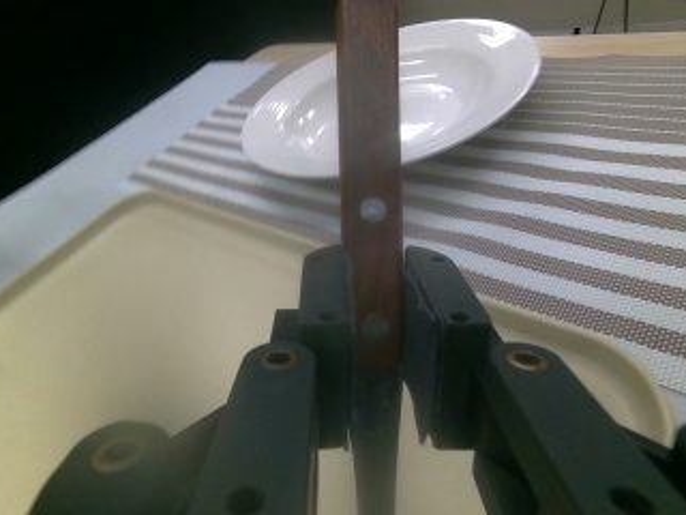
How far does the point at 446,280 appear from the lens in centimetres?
8.8

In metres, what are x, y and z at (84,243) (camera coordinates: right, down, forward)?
(-0.198, -0.011, 0.350)

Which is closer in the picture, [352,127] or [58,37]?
[352,127]

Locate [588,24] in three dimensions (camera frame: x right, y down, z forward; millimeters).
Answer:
(627, -595, 1199)

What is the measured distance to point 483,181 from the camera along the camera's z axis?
0.905 ft

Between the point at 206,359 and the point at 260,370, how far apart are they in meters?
0.18

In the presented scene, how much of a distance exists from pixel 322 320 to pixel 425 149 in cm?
20.8

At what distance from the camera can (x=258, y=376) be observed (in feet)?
0.21

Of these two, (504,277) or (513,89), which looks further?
(513,89)

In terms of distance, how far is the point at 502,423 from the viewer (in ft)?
0.21

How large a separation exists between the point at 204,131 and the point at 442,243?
29.8 centimetres

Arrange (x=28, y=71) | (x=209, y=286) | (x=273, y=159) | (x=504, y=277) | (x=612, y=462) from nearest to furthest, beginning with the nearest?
(x=612, y=462) < (x=504, y=277) < (x=209, y=286) < (x=273, y=159) < (x=28, y=71)

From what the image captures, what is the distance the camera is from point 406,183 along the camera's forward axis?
29.5 cm

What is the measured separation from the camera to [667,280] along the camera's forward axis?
0.20m

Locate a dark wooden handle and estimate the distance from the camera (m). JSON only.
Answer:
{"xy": [369, 129], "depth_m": 0.094}

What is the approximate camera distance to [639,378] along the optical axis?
16.0 centimetres

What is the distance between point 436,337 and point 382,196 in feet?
0.10

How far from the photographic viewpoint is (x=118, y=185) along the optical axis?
16.48 inches
